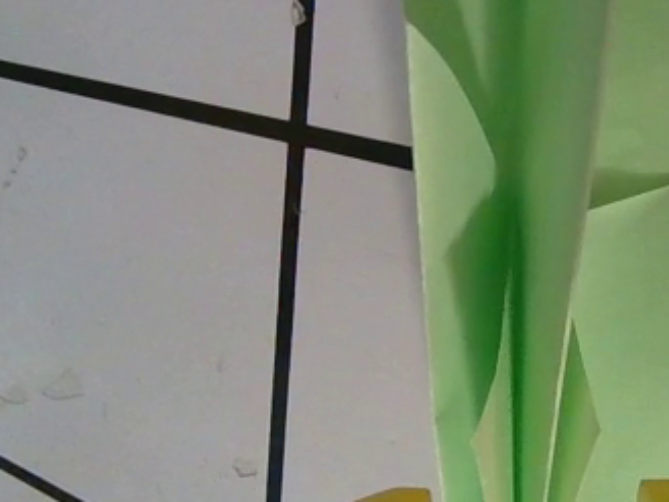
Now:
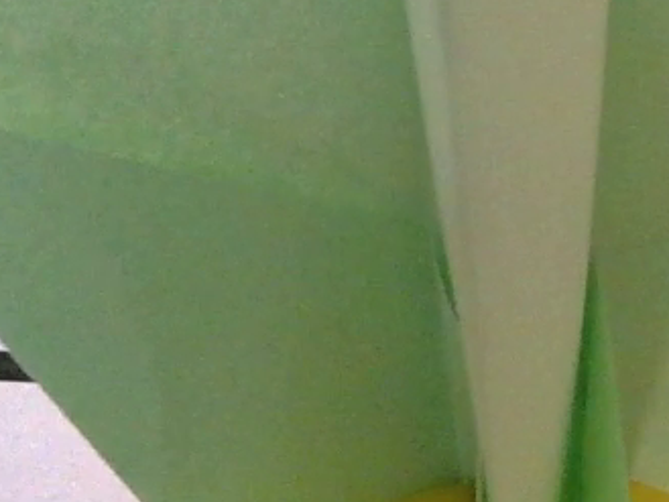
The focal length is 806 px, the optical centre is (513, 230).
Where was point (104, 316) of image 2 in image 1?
out of view
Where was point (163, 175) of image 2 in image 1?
out of view
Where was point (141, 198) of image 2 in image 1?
out of view
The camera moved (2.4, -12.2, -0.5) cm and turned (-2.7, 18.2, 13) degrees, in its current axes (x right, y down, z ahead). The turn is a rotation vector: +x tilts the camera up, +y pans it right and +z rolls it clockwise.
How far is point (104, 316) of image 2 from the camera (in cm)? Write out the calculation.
In image 1: out of view, so can't triangulate
Depth ≈ 9.8 cm
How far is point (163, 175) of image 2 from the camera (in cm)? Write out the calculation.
In image 1: out of view, so can't triangulate
Depth ≈ 9.2 cm
